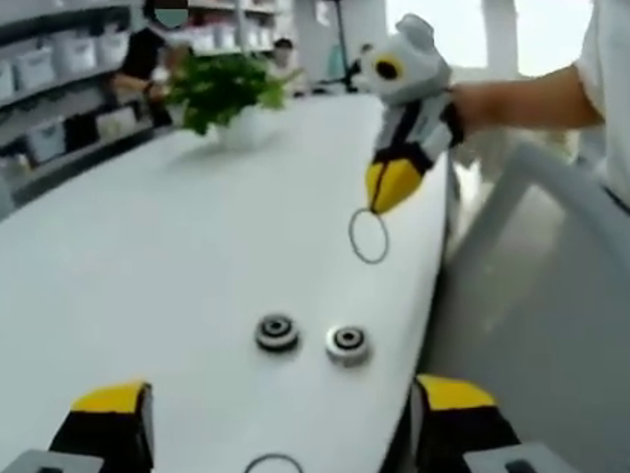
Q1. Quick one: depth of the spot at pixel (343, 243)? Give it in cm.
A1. 45.8

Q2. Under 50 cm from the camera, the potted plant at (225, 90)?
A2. no

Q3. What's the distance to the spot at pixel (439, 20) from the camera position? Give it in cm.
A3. 393.2

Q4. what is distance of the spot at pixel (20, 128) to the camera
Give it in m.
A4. 1.598

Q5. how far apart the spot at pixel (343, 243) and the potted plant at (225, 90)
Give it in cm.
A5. 59.6

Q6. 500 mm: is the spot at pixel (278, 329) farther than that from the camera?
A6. no

